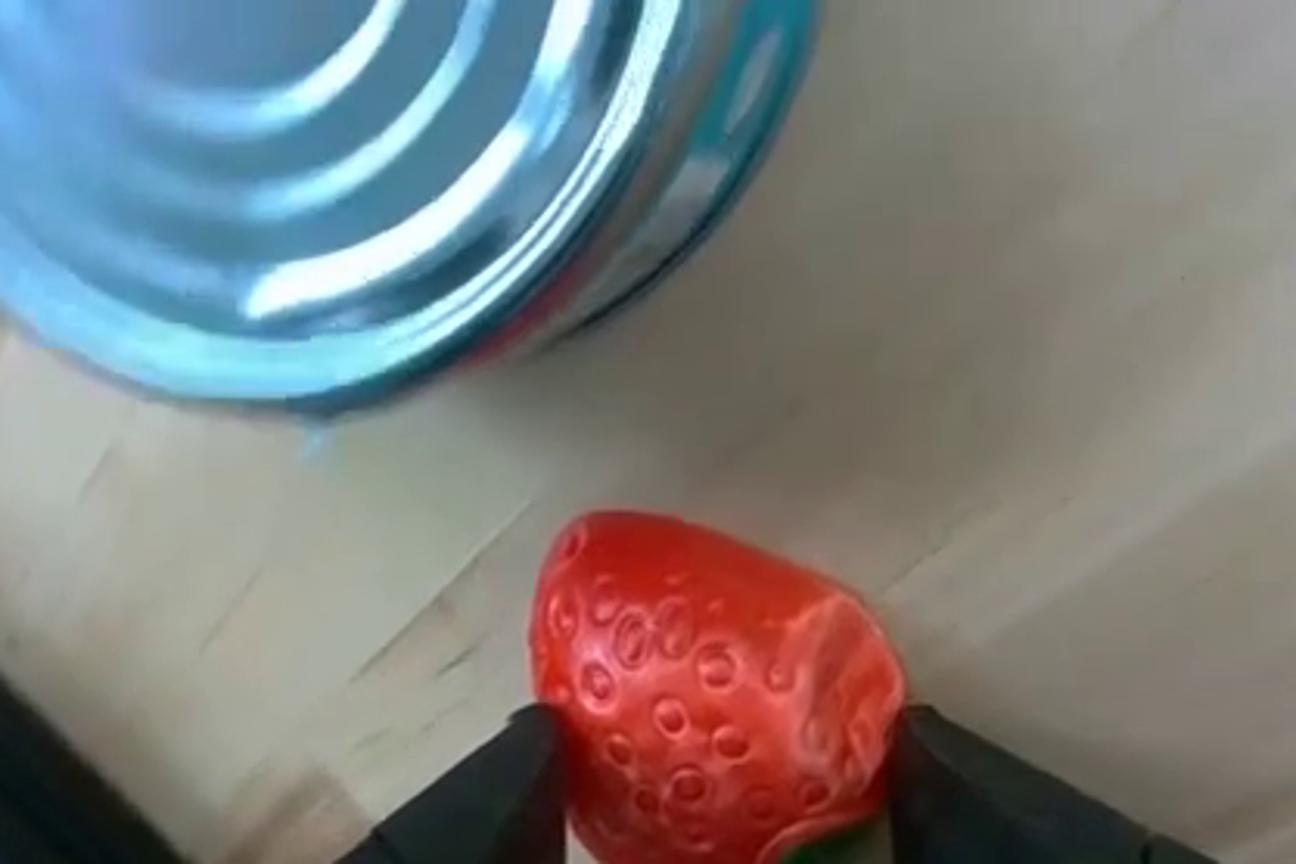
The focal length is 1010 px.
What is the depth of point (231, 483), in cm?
12.9
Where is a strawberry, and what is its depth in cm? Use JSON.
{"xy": [713, 747], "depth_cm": 9.7}
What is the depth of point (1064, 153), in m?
0.090
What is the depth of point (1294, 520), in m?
0.096
